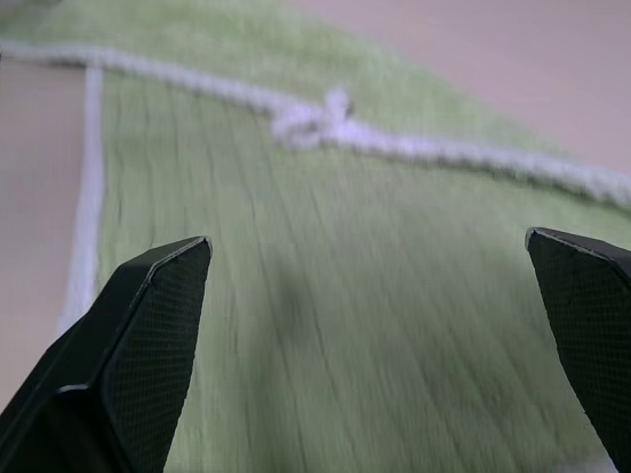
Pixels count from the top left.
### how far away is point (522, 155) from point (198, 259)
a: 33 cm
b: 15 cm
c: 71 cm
b: 15 cm

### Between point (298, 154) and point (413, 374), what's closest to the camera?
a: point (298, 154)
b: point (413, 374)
b: point (413, 374)

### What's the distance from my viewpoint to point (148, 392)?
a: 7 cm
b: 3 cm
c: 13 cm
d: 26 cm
a: 7 cm

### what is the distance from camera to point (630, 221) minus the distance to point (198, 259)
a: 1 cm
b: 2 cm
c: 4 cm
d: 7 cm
d: 7 cm

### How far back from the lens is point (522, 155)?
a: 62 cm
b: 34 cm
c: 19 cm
c: 19 cm

